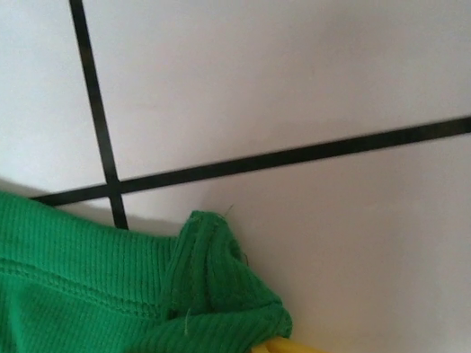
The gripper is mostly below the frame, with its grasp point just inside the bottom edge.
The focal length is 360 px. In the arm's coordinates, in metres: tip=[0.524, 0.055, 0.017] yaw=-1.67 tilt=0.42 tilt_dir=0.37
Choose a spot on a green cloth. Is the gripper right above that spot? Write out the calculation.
Green cloth: pixel (45, 294)
Where the gripper would land: (226, 350)
Error right in the picture ~ -0.054 m
Error up in the picture ~ 0.013 m
Picture right, in the arm's axes = (cos(yaw), sin(yaw)) = (cos(-1.67), sin(-1.67)) = (-0.099, -0.995)
Picture up, in the arm's axes = (-sin(yaw), cos(yaw)) = (0.995, -0.099)
Move = error right * picture right + error up * picture up = -0.054 * (-0.099, -0.995) + 0.013 * (0.995, -0.099) = (0.018, 0.052) m
Target = tip + move = (0.524, 0.055) + (0.018, 0.052) = (0.542, 0.107) m
Length of the move = sqrt(0.018**2 + 0.052**2) = 0.055 m
Lined up (within 0.02 m)? 0.055 >= 0.02, so no
